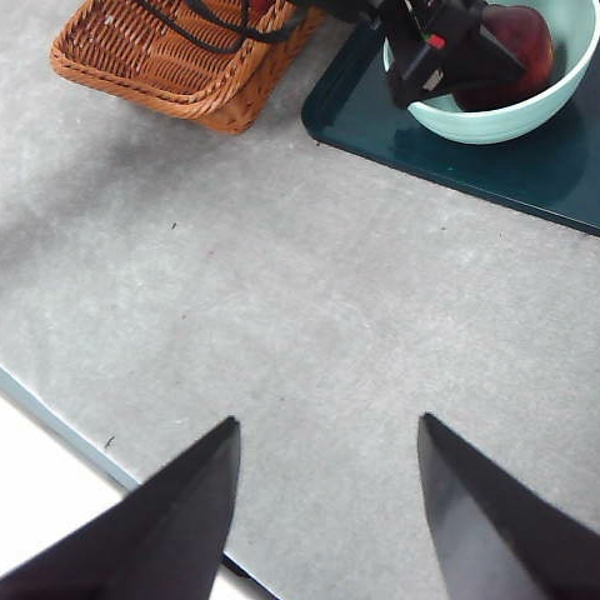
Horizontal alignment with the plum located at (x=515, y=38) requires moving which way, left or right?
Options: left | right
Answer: right
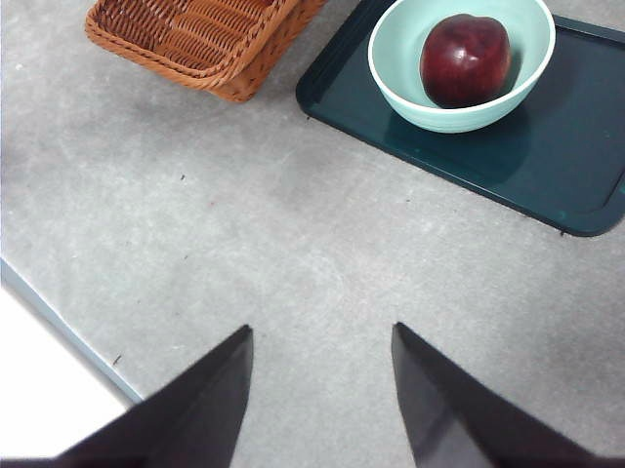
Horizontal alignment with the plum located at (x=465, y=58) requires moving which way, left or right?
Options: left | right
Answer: right
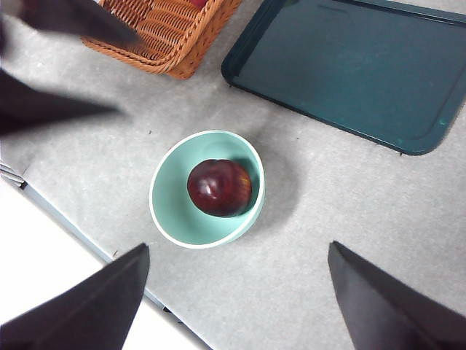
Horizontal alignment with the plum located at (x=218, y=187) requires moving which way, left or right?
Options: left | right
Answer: left
